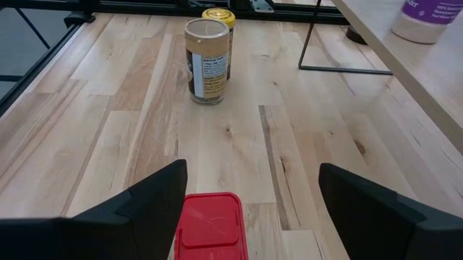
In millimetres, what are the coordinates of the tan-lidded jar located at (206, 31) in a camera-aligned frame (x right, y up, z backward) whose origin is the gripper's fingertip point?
(-43, 148, -190)
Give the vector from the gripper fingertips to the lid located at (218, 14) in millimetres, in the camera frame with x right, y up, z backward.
(-31, 190, -228)
